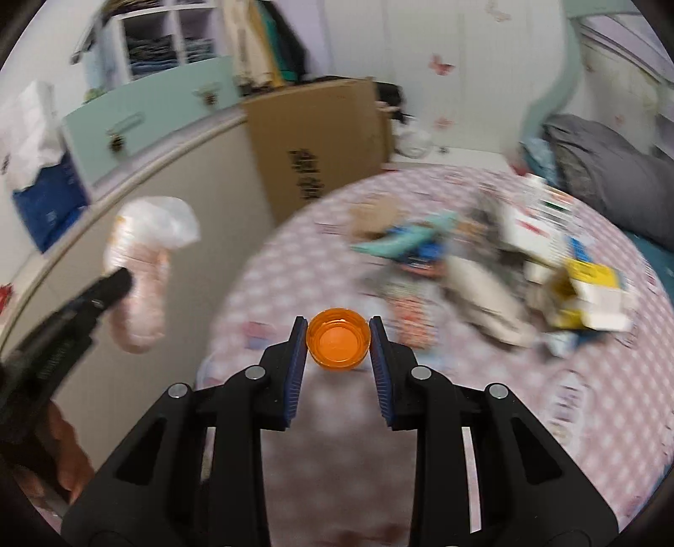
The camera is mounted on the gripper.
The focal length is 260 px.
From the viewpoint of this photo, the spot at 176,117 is 66 cm away.
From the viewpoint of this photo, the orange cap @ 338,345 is 11 cm away.
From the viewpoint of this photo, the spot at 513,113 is 101 cm away.
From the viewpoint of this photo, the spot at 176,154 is 63 cm away.
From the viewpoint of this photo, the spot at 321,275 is 25 cm away.
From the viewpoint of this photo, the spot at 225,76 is 78 cm away.
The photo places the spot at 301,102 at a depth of 74 cm.
